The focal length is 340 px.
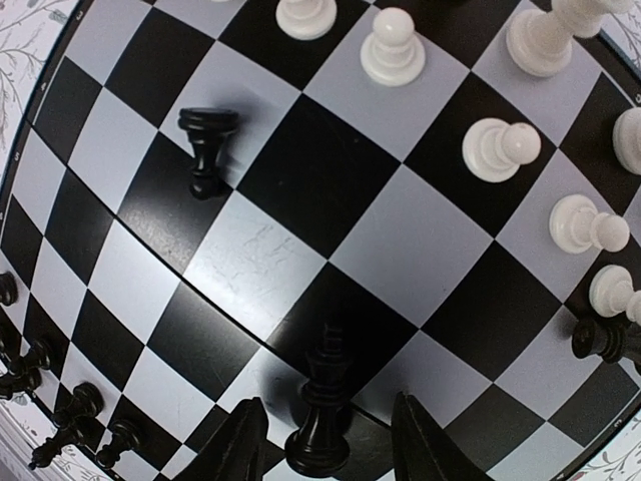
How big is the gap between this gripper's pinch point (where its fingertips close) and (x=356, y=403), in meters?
0.009

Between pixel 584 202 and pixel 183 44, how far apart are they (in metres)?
0.121

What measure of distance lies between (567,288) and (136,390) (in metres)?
0.151

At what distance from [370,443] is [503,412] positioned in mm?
45

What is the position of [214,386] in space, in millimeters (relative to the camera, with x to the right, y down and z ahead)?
(-36, 49, 102)

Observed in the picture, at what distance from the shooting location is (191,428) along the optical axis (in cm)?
10.8

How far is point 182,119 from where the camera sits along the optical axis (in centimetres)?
7.5

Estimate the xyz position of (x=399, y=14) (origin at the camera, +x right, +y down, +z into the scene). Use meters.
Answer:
(0.015, -0.043, 0.055)

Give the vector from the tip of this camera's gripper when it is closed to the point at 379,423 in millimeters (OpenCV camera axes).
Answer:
(16, 6, 3)

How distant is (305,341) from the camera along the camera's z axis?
94 millimetres

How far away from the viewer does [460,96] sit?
77 mm

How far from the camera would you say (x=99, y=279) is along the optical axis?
103 mm

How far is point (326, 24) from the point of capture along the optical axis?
0.075 metres

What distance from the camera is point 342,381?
87 millimetres

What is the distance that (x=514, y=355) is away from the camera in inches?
3.39

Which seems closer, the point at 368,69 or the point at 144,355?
the point at 368,69

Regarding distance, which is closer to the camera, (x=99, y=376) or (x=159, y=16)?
(x=159, y=16)

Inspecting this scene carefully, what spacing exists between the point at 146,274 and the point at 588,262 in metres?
0.135

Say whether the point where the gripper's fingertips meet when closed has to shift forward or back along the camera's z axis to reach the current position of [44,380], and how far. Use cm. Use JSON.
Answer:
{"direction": "forward", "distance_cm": 2.8}

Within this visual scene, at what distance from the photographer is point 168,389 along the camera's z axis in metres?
0.106

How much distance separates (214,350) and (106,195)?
62 millimetres

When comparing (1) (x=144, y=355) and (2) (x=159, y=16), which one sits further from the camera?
(1) (x=144, y=355)

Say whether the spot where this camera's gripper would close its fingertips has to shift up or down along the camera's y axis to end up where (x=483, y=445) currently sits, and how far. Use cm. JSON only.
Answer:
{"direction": "down", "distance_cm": 1.8}

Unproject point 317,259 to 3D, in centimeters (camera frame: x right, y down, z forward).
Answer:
(-0.1, 0.5, 9.0)
